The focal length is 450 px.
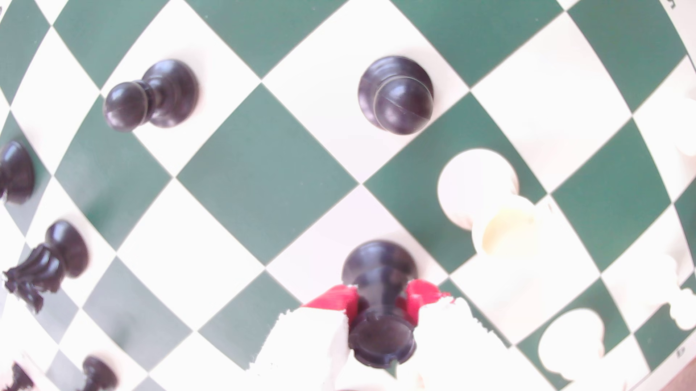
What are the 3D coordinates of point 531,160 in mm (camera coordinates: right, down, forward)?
(45, -12, 113)

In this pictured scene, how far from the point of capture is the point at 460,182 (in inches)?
4.39

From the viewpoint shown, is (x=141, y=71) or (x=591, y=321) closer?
(x=141, y=71)

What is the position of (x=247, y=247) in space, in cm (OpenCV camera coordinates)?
(-3.3, 1.2, 12.2)

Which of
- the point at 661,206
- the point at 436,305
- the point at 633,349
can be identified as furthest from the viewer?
the point at 633,349

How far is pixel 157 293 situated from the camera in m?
0.128

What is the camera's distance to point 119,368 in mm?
141

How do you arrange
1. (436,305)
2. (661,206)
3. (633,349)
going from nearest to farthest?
(436,305), (661,206), (633,349)

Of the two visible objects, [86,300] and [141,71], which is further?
[86,300]

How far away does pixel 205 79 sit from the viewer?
105 millimetres

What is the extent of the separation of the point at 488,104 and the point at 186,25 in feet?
0.267

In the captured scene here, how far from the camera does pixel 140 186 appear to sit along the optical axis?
0.378 feet

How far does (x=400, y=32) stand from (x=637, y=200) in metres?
0.089

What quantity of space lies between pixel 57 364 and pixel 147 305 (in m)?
0.084

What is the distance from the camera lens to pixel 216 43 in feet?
0.335

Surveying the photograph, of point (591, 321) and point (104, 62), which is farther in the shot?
point (591, 321)

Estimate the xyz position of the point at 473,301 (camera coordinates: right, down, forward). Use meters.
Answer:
(0.032, 0.029, 0.128)

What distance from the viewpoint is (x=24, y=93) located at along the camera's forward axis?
0.103 m

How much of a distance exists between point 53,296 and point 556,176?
0.183 meters

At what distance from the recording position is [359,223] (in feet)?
0.390

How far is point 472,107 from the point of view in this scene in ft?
0.355

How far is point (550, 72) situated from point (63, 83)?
0.470ft

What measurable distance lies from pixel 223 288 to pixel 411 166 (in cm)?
6.6
